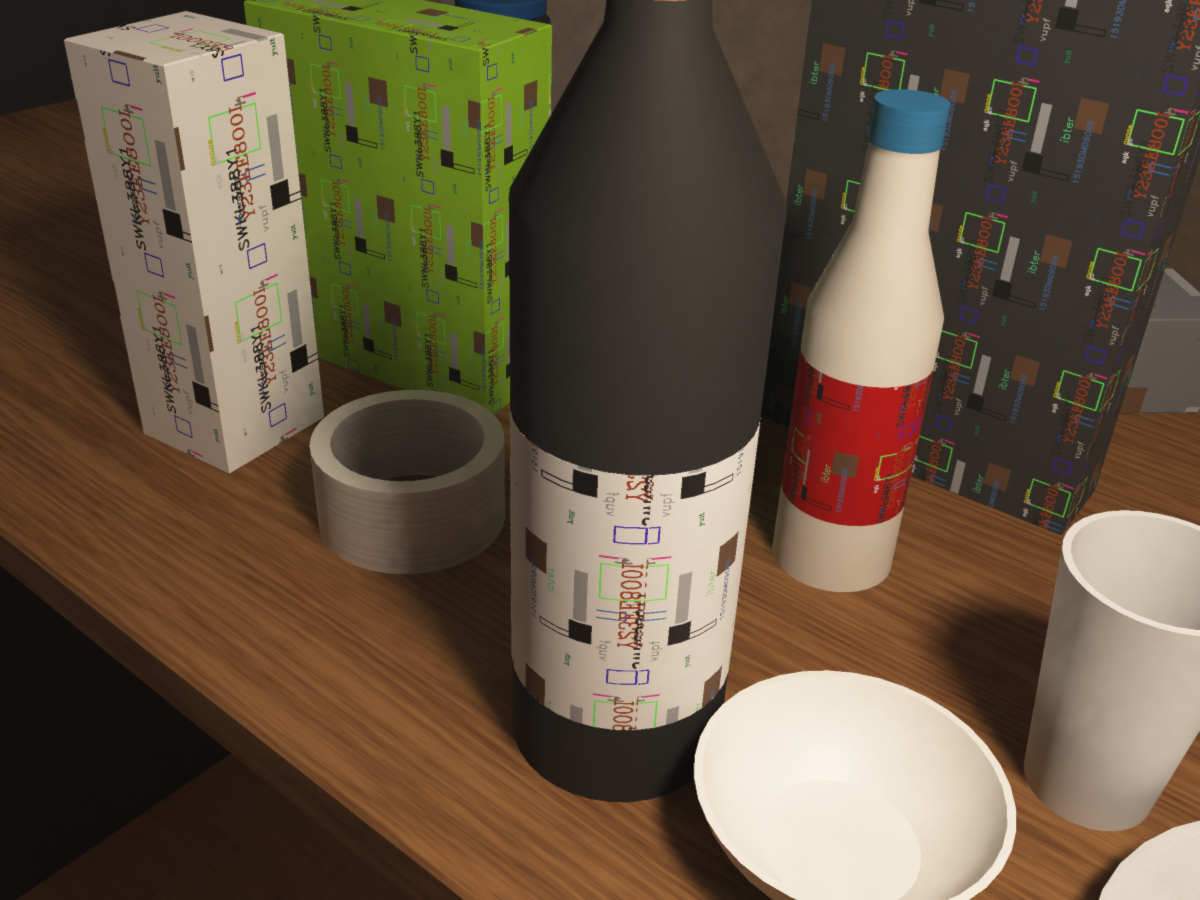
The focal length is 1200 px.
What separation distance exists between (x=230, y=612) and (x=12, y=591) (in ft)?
3.024

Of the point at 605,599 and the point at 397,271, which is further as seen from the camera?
the point at 397,271

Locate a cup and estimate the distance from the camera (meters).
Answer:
(1117, 669), 0.418 meters

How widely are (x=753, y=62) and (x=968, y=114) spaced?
2710 mm

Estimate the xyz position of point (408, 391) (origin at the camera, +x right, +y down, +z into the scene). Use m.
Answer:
(-0.101, -0.031, 0.635)

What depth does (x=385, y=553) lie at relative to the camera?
1.891 feet

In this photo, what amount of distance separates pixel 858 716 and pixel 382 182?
1.259 ft

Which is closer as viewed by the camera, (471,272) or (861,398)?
(861,398)

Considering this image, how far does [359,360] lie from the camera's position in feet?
2.424

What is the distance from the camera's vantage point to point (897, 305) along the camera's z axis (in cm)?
50.5

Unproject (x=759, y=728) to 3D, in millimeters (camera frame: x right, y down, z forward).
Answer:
(63, 110, 475)

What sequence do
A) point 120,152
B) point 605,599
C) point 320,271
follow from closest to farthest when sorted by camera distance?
1. point 605,599
2. point 120,152
3. point 320,271

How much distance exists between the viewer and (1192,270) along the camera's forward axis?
3.079 m

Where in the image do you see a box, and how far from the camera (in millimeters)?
[411,180], 650 millimeters

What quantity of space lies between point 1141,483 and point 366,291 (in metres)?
0.457

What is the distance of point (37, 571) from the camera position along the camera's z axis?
1.927ft

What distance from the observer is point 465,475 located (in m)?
0.571

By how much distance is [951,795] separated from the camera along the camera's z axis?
17.95 inches

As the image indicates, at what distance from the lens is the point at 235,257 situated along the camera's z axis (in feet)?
1.974
